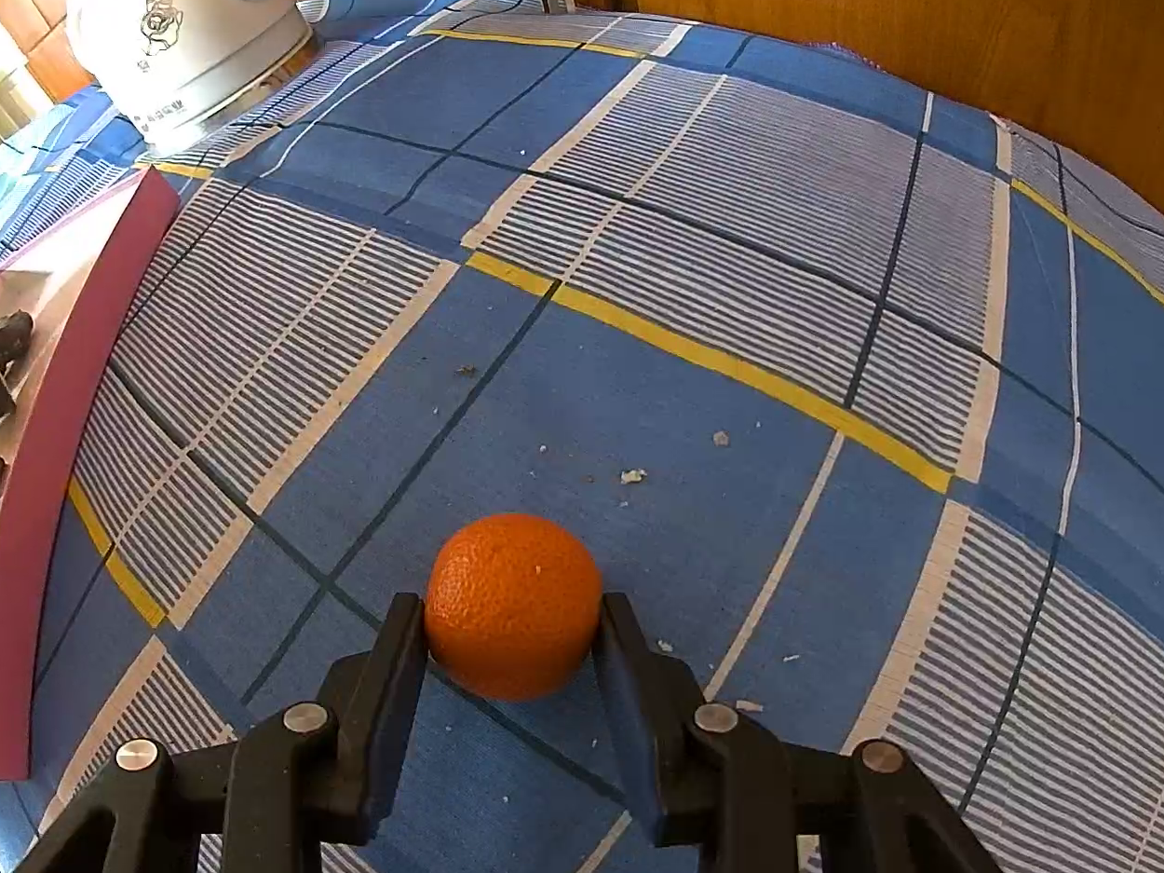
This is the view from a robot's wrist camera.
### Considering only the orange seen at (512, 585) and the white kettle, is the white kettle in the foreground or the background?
the background

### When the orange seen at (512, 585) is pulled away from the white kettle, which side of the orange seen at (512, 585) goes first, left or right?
right

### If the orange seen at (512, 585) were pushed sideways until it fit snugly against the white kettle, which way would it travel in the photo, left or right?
left

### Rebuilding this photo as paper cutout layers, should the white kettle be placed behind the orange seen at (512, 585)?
yes

